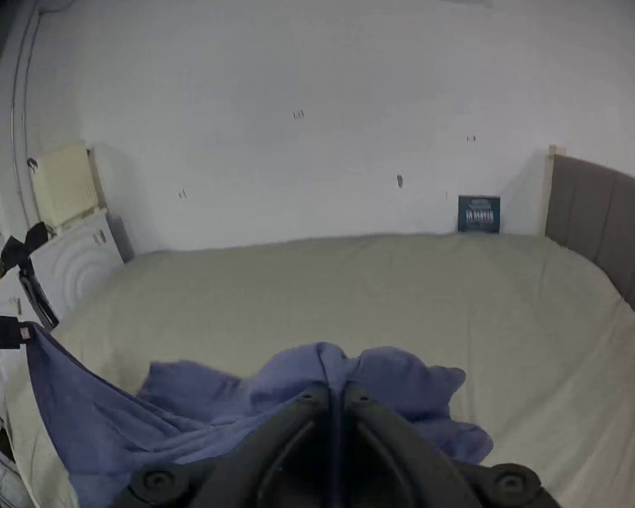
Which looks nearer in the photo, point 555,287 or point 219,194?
point 555,287

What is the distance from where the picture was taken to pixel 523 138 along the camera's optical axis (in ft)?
2.03

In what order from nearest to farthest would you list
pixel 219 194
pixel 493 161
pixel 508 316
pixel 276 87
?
pixel 508 316 < pixel 493 161 < pixel 276 87 < pixel 219 194

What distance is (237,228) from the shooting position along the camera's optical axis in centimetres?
106.9

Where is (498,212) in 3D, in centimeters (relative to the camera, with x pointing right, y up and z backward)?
(69.1, 18.0, -76.5)

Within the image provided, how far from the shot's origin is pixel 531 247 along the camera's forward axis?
0.57 metres

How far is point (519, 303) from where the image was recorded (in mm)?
379

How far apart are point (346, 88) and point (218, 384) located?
914 millimetres

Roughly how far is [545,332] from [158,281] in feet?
3.82

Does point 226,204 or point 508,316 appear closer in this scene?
point 508,316

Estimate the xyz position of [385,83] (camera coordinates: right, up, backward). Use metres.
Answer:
(0.217, 0.594, -0.692)

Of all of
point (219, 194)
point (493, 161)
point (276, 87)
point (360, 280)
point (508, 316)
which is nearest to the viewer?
point (508, 316)

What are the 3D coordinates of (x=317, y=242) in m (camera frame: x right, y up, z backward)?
(0.001, 0.043, -0.897)

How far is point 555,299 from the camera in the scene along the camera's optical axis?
13.65 inches

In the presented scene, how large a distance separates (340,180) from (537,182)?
2.584 ft

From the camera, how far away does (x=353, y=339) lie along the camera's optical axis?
41.5 centimetres

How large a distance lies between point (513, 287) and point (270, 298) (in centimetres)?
58.3

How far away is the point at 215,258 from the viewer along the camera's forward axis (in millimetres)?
937

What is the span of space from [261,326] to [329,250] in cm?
38.2

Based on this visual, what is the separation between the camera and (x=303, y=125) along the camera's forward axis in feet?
2.70

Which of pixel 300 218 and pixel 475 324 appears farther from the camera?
pixel 300 218

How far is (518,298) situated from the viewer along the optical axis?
39.5cm

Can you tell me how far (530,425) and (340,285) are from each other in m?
0.49
